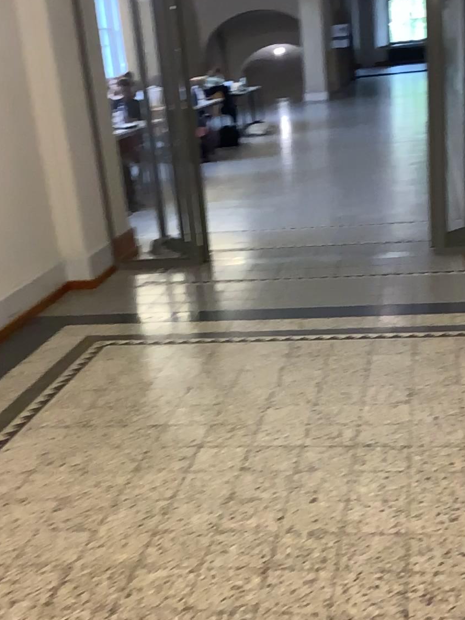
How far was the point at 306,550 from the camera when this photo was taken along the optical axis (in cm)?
262

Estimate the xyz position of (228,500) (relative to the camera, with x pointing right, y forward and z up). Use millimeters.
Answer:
(-13, 2953, -646)

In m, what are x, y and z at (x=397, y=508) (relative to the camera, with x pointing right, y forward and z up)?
(0.53, 2.78, -0.64)

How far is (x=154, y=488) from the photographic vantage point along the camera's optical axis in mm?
3097

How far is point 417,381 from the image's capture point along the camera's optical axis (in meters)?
3.76

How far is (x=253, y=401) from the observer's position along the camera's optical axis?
3738 mm

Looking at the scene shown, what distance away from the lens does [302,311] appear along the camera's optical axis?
4854 millimetres

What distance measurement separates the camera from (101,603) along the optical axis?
246cm

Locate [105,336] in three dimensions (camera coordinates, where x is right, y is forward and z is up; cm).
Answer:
(-69, 480, -14)

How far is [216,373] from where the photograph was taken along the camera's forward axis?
4.11 m

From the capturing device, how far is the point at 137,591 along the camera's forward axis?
250cm

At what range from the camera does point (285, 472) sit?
3.11 meters
